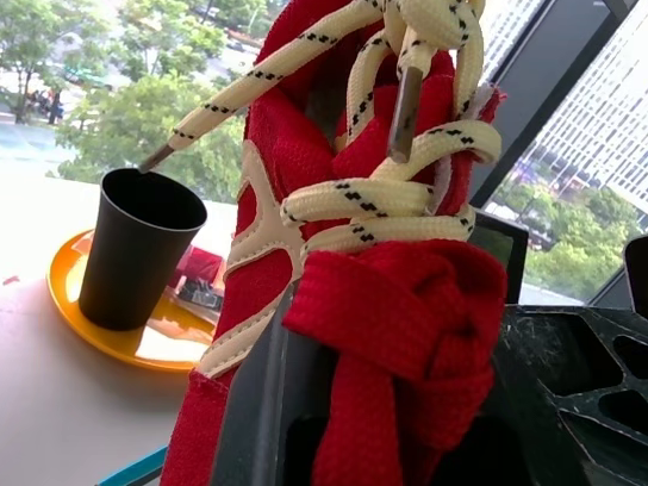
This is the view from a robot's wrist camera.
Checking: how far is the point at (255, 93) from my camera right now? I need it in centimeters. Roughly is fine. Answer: 11 cm
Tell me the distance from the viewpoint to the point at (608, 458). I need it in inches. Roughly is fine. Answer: 3 in
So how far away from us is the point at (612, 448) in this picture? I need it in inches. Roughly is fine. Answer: 3 in
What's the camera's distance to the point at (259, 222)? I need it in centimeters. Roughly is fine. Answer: 11 cm
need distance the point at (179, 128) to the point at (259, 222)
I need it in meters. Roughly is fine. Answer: 0.03 m
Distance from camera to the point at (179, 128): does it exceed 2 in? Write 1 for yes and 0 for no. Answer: 1
